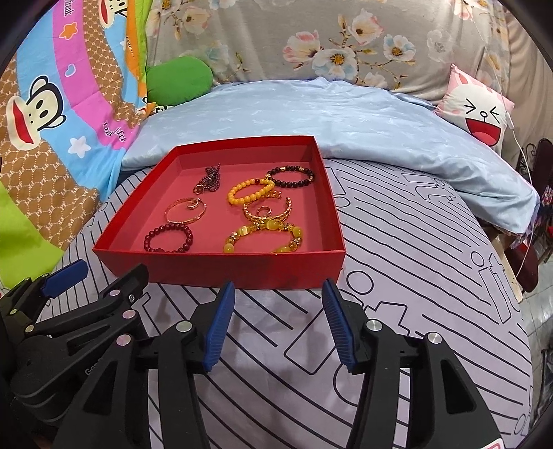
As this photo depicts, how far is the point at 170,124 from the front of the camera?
48.4 cm

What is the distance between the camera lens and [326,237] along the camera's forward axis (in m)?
0.209

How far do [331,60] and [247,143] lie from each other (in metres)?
0.865

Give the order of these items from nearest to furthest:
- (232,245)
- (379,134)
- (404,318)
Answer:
(404,318) < (232,245) < (379,134)

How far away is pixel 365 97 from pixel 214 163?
678mm

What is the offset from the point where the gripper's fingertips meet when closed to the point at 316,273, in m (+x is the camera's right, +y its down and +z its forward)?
(0.029, -0.005, 0.031)

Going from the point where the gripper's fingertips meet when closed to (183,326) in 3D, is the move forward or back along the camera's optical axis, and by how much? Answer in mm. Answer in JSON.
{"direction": "back", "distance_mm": 57}

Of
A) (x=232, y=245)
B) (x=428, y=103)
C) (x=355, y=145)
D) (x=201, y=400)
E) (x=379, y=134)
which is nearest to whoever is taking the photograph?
(x=201, y=400)

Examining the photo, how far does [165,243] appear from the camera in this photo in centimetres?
22.7

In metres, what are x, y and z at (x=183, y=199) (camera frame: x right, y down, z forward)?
(-0.135, -0.047, 0.283)

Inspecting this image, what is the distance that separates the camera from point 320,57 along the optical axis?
75.5 centimetres

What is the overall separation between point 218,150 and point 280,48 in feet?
2.755

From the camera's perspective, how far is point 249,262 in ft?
0.500

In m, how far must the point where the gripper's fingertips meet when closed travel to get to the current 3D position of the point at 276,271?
0.032

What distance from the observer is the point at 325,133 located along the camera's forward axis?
0.360 metres

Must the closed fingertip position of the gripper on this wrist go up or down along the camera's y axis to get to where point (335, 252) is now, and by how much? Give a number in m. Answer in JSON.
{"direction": "up", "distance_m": 0.023}

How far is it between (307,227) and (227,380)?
0.559ft

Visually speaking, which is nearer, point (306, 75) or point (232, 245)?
point (232, 245)

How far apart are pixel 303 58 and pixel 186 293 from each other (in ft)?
3.564

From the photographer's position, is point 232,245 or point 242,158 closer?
point 232,245

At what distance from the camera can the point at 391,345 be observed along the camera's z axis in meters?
0.061

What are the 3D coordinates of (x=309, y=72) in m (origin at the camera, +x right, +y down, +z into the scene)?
(0.157, -0.789, 0.831)

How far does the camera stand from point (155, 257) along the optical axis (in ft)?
0.508

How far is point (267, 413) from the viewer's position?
0.359ft

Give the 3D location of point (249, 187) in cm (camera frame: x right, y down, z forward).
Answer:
(-4.0, -6.3, 29.7)

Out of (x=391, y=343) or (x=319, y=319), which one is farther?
(x=319, y=319)

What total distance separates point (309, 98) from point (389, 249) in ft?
2.058
